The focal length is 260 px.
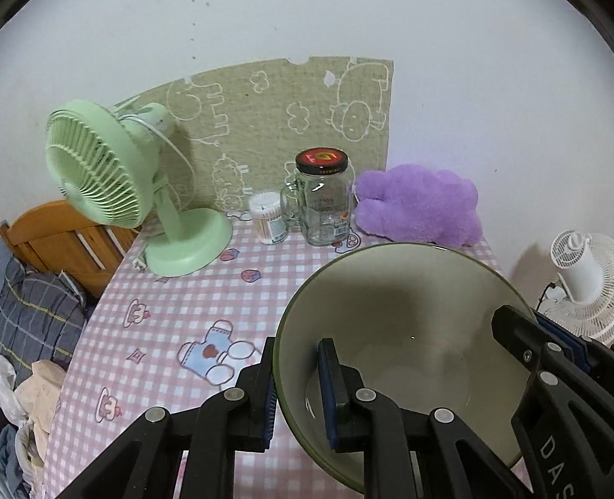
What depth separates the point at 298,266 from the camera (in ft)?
1.26

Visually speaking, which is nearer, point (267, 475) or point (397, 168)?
point (267, 475)

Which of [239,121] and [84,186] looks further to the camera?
[239,121]

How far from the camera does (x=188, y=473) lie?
3.8cm

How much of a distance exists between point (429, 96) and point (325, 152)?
0.656 ft

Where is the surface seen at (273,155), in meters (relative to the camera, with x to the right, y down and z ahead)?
(-0.056, -0.165, 0.427)

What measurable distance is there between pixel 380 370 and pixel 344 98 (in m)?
0.37

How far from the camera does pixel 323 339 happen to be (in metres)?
0.11

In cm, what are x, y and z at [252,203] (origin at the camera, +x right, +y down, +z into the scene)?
(-8.3, -7.2, 39.0)

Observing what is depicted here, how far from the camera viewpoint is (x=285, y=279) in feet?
1.21

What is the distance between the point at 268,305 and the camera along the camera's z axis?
0.34 meters

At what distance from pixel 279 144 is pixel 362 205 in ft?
0.56

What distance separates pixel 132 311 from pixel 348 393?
0.40 metres

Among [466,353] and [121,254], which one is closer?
[466,353]

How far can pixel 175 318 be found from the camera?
1.071 feet

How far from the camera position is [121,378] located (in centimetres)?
25.3

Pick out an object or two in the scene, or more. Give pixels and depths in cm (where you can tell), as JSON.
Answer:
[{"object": "green desk fan", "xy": [126, 185], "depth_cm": 23.1}, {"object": "cotton swab tub", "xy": [268, 219], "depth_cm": 39.1}, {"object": "purple plush", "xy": [419, 204], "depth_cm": 36.4}, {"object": "tabletop", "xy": [194, 303], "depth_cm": 34.4}, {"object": "glass jar", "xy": [325, 202]}, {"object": "green bowl", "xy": [400, 346], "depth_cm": 14.0}]

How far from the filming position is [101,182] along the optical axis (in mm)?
211
